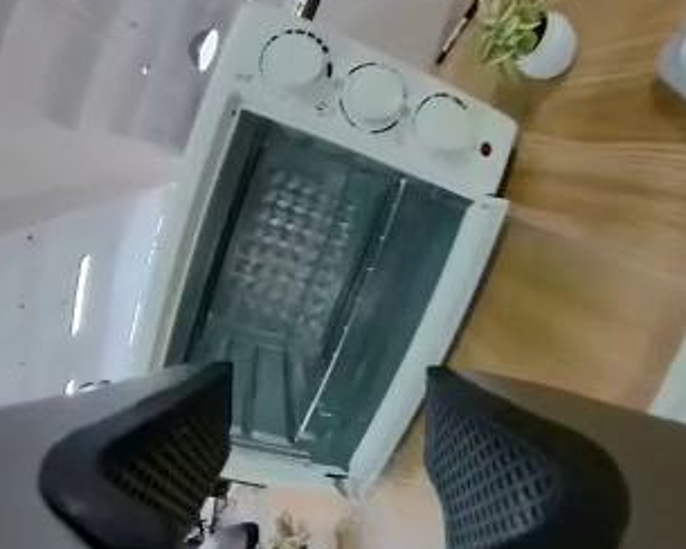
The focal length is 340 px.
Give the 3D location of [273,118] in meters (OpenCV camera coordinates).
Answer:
(-0.051, -0.112, 0.224)

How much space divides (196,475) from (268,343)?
467 mm

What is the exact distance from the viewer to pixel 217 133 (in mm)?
215

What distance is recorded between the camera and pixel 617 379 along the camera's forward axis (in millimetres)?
164

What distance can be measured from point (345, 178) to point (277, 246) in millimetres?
143

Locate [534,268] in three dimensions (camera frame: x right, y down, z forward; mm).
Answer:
(146, 0, 244)

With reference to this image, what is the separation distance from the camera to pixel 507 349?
25.1 cm

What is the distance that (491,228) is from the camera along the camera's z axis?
0.850ft

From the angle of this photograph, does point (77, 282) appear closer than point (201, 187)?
No

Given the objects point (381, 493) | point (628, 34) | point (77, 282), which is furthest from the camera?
point (77, 282)

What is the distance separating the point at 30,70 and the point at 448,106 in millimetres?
3884

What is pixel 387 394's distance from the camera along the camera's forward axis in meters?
0.337

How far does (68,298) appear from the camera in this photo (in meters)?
4.075

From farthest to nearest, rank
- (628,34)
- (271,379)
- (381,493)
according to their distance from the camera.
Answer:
1. (271,379)
2. (381,493)
3. (628,34)

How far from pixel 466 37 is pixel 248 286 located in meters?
0.515

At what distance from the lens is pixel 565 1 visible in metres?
0.230

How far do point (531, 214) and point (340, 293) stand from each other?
0.335 meters

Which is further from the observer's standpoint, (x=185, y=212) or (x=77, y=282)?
(x=77, y=282)

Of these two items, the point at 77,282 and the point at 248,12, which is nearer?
the point at 248,12

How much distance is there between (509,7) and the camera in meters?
0.202

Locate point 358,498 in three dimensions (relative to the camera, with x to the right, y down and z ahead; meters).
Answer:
(0.017, 0.228, 0.326)

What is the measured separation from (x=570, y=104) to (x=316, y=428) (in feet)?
1.375

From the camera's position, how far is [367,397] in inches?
14.51
